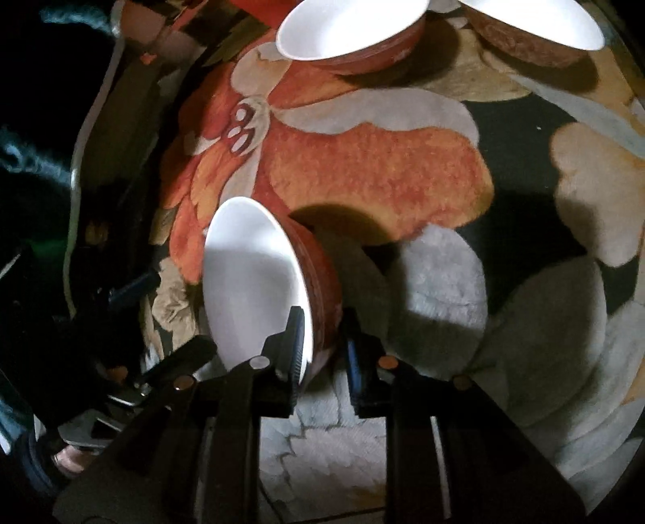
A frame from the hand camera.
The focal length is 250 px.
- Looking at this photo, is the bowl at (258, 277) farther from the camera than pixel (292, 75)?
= No.
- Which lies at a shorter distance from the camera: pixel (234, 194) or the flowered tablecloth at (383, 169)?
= flowered tablecloth at (383, 169)
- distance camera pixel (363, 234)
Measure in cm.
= 14.2
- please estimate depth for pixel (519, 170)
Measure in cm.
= 9.5
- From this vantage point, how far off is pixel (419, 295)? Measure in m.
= 0.124
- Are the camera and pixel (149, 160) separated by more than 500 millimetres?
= No.
